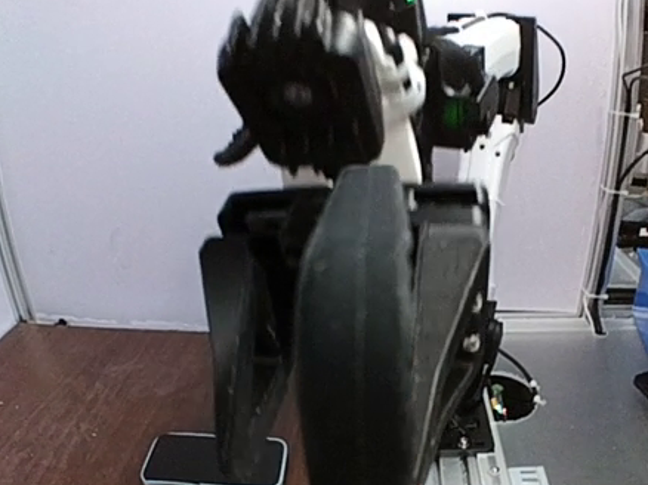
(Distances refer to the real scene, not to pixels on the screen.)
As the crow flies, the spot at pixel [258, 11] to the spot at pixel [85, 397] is 0.63m.
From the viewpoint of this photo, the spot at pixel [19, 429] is 0.53m away.
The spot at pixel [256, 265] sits 0.17m from the camera.
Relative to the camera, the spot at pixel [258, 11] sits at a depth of 0.11m.
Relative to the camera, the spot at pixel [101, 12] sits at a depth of 0.66m.
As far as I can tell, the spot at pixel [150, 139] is 0.72m from the camera.
